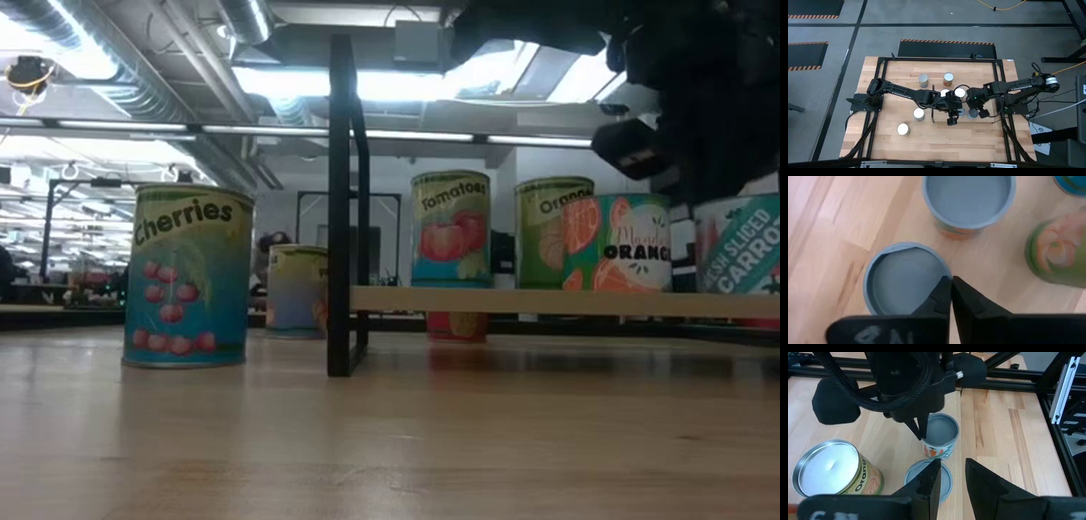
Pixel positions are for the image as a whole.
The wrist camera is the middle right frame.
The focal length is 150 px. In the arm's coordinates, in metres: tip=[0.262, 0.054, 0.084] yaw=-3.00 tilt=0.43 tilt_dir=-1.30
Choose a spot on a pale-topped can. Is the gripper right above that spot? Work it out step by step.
Pale-topped can: pixel (904, 281)
Where the gripper would land: (947, 278)
Error right in the picture ≈ -0.034 m
Error up in the picture ≈ 0.003 m
Picture right, in the arm's axes = (cos(yaw), sin(yaw)) = (cos(-3.00), sin(-3.00)) = (-0.990, -0.141)
Picture up, in the arm's axes = (-sin(yaw), cos(yaw)) = (0.141, -0.990)
Move = error right × picture right + error up × picture up = -0.034 × (-0.990, -0.141) + 0.003 × (0.141, -0.990) = (0.034, 0.002) m
New position = tip + move = (0.262, 0.054) + (0.034, 0.002) = (0.296, 0.056) m
Length of the move = √(0.034² + 0.002²) = 0.034 m
Lined up (within 0.02 m)? 0.034 ≥ 0.02, so no
